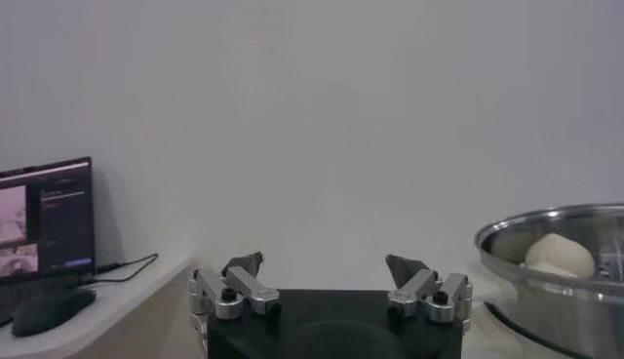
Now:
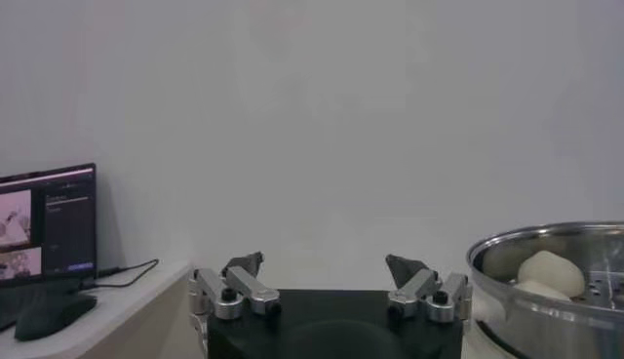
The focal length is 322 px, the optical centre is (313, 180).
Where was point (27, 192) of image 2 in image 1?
[22, 188]
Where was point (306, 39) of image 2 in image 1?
[304, 26]
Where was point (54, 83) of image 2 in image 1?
[46, 76]
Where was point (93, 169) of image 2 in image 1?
[88, 163]
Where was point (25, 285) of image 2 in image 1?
[23, 282]
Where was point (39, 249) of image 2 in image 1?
[35, 245]
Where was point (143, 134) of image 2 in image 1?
[140, 126]
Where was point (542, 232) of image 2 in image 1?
[550, 215]
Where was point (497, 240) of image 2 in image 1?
[505, 224]
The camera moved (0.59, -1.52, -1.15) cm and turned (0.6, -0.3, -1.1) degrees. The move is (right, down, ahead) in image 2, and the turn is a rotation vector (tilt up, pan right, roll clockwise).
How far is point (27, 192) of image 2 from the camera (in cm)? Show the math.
In image 1: (22, 188)
Lens distortion: small
Without the rotation = (22, 188) rotated by (-0.6, 0.3, 1.1) degrees = (25, 186)
Parallax in y = 186 − 192 = -6 px, too small to triangulate
Estimated depth ≈ 72.6 cm
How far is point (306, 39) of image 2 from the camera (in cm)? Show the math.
In image 1: (304, 26)
Lens distortion: small
Without the rotation = (304, 26) rotated by (-0.6, 0.3, 1.1) degrees = (309, 30)
Parallax in y = 30 − 39 = -9 px, too small to triangulate
Estimated depth ≈ 68.5 cm
